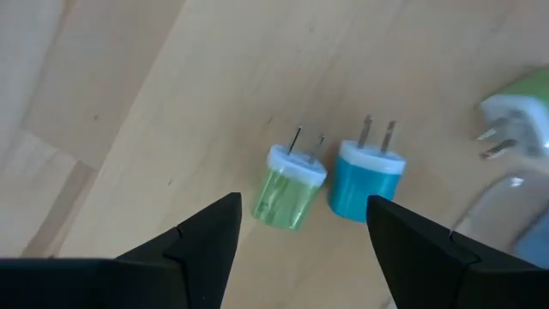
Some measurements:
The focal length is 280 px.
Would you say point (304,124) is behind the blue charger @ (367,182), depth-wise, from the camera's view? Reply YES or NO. YES
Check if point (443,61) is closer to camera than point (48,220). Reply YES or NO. YES
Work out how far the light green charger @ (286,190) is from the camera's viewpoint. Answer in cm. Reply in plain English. The light green charger @ (286,190) lies at roughly 13.3 centimetres from the camera.
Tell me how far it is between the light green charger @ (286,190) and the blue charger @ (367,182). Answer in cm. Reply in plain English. In the real scene, the light green charger @ (286,190) and the blue charger @ (367,182) are separated by 3.8 centimetres, point to point.
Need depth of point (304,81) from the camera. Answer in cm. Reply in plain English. Point (304,81) has a depth from the camera of 14.8 centimetres.
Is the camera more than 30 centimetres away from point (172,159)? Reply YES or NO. NO
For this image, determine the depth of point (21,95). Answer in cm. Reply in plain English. From the viewpoint of this photo, point (21,95) is 14.9 centimetres away.
